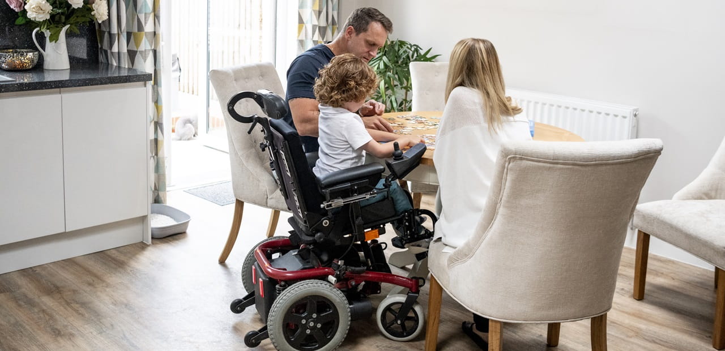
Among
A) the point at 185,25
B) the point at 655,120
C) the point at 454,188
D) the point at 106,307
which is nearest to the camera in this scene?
the point at 454,188

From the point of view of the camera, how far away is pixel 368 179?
7.84ft

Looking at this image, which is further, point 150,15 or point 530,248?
point 150,15

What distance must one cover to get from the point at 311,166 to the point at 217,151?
2.66 m

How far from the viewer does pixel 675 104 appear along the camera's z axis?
3539 mm

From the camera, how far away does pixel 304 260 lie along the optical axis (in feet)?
8.45

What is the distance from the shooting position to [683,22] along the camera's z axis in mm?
3459

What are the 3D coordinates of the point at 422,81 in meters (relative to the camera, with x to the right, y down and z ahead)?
(0.33, -0.52, 3.90)

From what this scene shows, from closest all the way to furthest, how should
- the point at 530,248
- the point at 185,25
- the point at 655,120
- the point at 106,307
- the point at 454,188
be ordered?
the point at 530,248 < the point at 454,188 < the point at 106,307 < the point at 655,120 < the point at 185,25

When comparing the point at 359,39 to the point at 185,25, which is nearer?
the point at 359,39

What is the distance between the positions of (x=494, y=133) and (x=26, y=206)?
2080mm

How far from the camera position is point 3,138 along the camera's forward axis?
2922 mm

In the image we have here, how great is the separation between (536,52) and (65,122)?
8.39ft

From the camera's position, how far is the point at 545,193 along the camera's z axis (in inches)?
71.9

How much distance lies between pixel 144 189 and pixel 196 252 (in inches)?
15.8

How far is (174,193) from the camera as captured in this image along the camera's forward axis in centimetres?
437

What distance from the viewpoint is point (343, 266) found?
2512mm

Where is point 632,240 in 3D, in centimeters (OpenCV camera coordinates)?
(146, 35, 380)

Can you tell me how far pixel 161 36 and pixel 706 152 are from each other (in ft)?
9.85

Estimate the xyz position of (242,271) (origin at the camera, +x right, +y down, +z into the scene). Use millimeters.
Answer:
(-485, 387, 2840)

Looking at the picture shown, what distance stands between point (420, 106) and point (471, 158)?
1.73 m

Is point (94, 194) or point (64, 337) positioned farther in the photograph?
point (94, 194)

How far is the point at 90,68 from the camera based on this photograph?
3.44m
